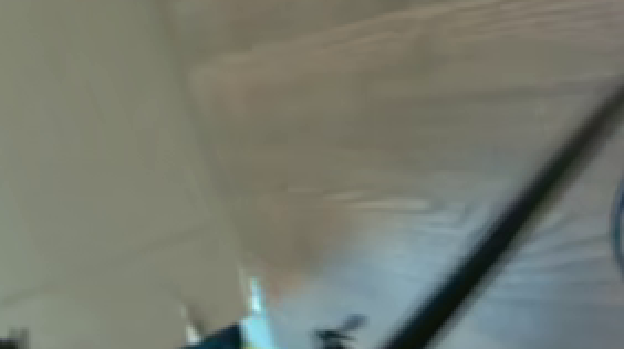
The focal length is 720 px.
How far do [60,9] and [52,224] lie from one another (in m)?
0.289

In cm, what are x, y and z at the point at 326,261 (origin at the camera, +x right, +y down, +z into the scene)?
(1.2, 9.8, 84.4)

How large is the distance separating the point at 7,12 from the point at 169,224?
0.366 meters

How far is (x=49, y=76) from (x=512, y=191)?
2.028ft

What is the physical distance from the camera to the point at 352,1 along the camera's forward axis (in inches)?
24.57

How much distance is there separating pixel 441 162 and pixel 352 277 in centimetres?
23.5

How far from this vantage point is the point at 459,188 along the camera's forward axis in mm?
604

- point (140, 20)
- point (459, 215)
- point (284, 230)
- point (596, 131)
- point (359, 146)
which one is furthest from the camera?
point (140, 20)

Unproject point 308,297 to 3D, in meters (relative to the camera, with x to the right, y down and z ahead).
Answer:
(-0.008, 0.149, 0.912)

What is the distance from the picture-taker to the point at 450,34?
54.5 cm

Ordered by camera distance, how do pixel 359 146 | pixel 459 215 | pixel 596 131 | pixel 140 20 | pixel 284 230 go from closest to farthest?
pixel 596 131
pixel 459 215
pixel 359 146
pixel 284 230
pixel 140 20

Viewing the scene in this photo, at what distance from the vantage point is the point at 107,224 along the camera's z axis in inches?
37.66

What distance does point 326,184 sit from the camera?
78.0 centimetres

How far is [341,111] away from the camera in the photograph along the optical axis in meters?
0.704

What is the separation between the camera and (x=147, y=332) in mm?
994

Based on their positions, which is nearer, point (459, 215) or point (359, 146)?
point (459, 215)

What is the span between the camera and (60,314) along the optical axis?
0.927m

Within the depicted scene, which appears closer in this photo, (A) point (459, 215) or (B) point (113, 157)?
(A) point (459, 215)

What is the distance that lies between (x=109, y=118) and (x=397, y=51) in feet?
1.617

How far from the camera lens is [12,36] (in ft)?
2.881

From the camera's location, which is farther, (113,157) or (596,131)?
(113,157)

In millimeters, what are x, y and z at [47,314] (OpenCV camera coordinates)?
(-348, 187, 918)

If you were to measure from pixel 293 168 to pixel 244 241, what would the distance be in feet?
0.803
